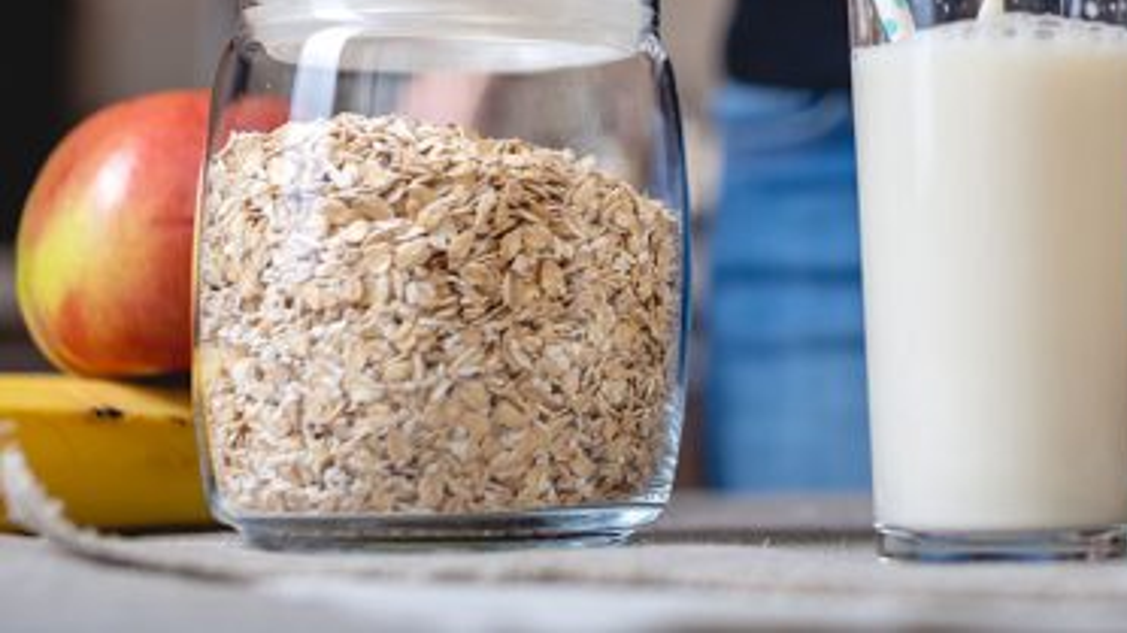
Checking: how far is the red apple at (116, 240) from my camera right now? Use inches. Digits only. 32.8
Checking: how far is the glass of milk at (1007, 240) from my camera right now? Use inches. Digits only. 30.1
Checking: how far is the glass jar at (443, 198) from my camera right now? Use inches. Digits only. 29.6
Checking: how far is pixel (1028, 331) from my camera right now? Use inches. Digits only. 30.0
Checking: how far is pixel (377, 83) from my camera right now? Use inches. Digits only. 30.7
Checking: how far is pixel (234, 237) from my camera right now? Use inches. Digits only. 30.2
